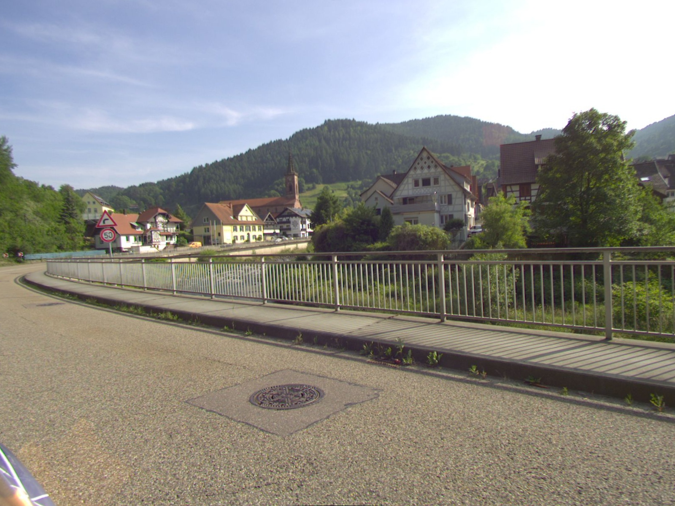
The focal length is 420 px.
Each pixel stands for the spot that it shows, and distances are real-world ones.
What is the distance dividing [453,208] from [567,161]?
2456 centimetres

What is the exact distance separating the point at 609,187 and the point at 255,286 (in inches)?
1170

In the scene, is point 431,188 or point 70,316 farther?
point 431,188

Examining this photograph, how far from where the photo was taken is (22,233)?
68011 mm

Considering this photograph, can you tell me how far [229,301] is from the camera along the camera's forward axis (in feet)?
33.9

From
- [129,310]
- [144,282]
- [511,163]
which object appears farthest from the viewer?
[511,163]

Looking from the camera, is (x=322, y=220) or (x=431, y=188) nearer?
(x=431, y=188)

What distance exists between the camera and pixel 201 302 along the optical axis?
411 inches

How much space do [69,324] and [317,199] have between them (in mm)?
64346

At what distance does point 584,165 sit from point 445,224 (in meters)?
26.4

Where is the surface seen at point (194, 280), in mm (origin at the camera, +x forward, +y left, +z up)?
(12496, 4226, -802)

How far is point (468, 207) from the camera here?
63.1 m

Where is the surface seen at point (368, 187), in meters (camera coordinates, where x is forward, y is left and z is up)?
(79.25, -5.93, 11.90)

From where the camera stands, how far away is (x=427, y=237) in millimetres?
42380

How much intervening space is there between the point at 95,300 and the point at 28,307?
173 cm

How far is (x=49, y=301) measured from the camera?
553 inches

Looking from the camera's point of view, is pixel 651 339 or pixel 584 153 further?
pixel 584 153

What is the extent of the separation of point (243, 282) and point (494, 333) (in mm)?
19290

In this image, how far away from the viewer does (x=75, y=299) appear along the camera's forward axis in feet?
47.3

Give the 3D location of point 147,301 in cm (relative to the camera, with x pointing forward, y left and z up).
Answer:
(1132, 511, -127)

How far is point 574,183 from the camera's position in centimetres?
3190

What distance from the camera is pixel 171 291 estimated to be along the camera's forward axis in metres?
13.4

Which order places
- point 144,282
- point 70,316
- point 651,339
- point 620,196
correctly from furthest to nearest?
point 620,196 → point 651,339 → point 144,282 → point 70,316
